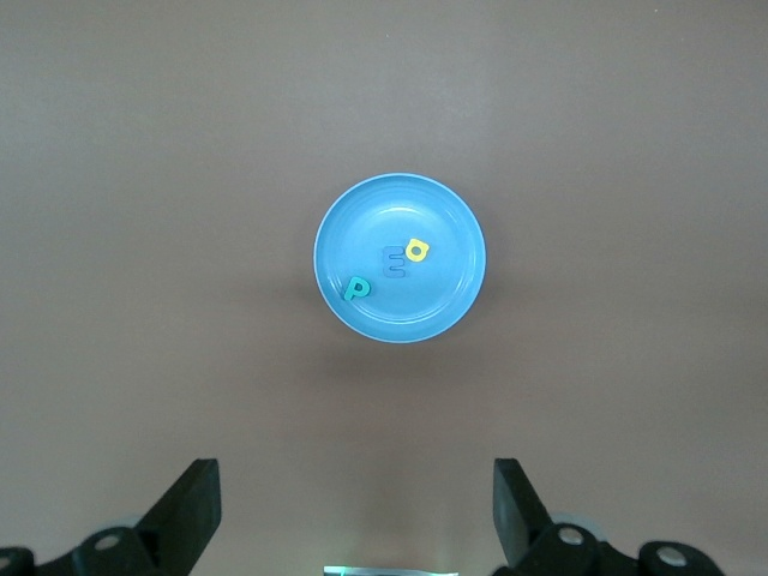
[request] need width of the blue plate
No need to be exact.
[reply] 20 cm
